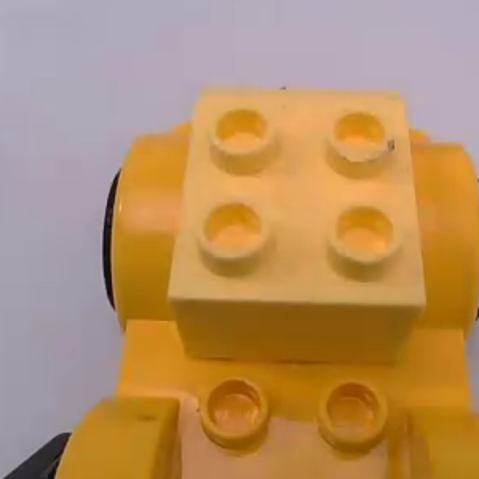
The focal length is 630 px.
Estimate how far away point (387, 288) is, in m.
0.080
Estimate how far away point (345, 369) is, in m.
0.096
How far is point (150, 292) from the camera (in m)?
0.098
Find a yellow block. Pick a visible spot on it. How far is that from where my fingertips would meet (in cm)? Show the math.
Where the fingertips would meet: pixel (292, 468), depth ≈ 9.5 cm
Yellow block: pixel (297, 267), depth ≈ 8.1 cm
Forward = object depth - fingertip depth = 8.1 - 9.5 = -1.4 cm
Right of the fingertips ≈ 0.1 cm
Down from the fingertips ≈ -3.1 cm
Straight-line distance = √(forward² + right² + down²) = √((-1.4)² + 0.1² + (-3.1)²) = 3.4 cm
